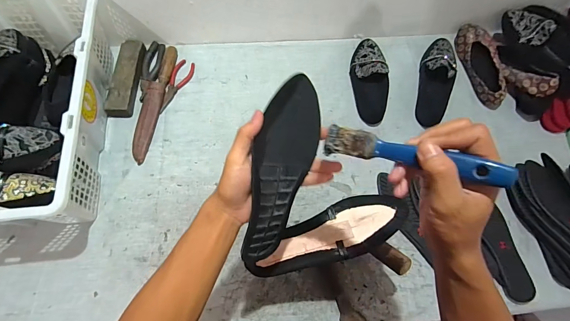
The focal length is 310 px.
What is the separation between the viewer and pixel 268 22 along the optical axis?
767 millimetres

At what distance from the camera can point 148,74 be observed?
0.745 metres

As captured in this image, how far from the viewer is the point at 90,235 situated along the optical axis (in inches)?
23.94

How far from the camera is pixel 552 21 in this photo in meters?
0.712

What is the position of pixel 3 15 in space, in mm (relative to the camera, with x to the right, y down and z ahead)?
(-588, -303, 655)

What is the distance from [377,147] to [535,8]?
0.754 meters

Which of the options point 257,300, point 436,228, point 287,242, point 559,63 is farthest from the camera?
point 559,63

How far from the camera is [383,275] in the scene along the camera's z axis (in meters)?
0.611

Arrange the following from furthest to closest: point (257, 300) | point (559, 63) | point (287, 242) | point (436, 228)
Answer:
point (559, 63) → point (257, 300) → point (287, 242) → point (436, 228)

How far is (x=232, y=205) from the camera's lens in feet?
1.130

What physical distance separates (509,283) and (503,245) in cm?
7.4

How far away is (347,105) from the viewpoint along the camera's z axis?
767 mm

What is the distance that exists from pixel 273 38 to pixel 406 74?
1.149 feet

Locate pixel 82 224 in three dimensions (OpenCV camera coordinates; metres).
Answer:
(-0.399, 0.127, 0.613)

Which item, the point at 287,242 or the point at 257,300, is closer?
the point at 287,242

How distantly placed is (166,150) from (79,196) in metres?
0.192

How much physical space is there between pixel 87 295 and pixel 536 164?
3.125ft

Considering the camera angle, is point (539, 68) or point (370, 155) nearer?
point (370, 155)

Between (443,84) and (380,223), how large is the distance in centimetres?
49.9

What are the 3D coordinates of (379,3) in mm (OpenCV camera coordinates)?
(223, -371, 753)

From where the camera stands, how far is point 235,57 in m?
0.804

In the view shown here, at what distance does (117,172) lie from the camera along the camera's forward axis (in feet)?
2.179

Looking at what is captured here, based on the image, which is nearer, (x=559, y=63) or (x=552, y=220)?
(x=552, y=220)
